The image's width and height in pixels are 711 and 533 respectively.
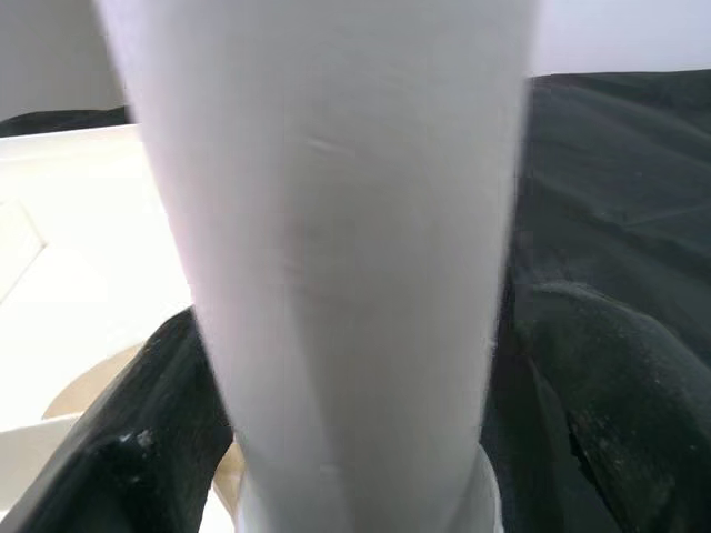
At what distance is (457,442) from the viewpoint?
0.067 metres

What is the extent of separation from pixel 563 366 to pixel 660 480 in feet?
0.068

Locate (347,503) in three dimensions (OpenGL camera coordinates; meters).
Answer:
(-0.001, -0.034, -0.062)

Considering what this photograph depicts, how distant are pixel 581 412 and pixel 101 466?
7.0cm

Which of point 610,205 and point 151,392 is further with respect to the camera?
point 610,205

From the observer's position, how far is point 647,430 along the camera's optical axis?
0.201ft

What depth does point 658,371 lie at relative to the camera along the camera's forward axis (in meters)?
0.062

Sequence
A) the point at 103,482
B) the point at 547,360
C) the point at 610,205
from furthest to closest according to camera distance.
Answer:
the point at 610,205 > the point at 547,360 > the point at 103,482

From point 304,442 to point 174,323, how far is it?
1.12 inches

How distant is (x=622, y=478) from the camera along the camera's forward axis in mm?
64

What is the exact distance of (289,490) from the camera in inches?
2.61

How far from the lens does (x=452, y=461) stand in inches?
2.66

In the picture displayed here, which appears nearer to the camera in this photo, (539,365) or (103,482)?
(103,482)

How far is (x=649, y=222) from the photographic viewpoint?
0.252 meters

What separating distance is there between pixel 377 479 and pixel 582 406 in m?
0.036

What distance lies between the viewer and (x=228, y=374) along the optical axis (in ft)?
0.216

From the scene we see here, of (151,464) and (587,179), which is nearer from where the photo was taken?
(151,464)

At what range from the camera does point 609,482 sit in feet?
0.219

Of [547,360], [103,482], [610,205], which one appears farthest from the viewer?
[610,205]

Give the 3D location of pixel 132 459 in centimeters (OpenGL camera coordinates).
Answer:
(-2.9, -2.5, -5.8)

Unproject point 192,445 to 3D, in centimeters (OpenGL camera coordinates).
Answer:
(-2.3, -2.7, -6.5)

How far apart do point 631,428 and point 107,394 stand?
0.074m
